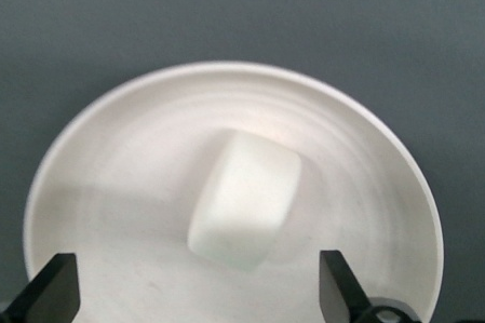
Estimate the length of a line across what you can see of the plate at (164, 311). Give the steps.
Physical span ≈ 19.2 cm
Opposite edges: (25, 218), (438, 218)
Span in the image = 438 - 25 = 413 px
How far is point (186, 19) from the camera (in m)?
0.197
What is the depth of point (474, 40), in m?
0.187
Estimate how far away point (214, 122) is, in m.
0.204
